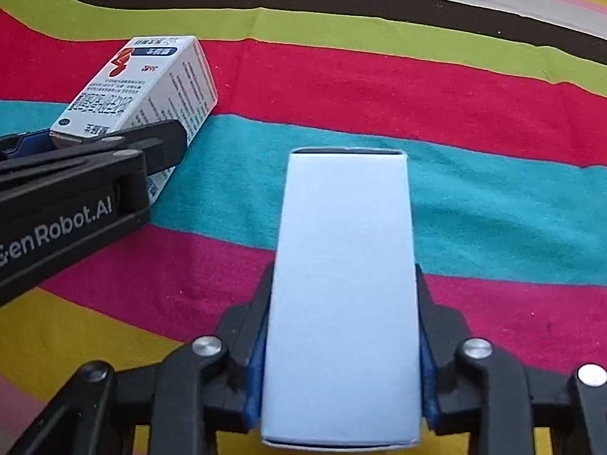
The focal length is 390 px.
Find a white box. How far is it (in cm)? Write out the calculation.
Position in the image: (343, 285)
Endpoints: (270, 299), (417, 299)
Span in pixels = 417 - 270 = 147 px
Real span ~ 3.4 cm
Distance = focal length * real span / span in pixels = 390 * 3.4 / 147 = 9.0 cm
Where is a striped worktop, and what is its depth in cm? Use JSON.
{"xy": [466, 94], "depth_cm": 19.6}
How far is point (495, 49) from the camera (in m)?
0.225
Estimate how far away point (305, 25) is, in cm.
23.3
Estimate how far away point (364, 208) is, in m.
0.102
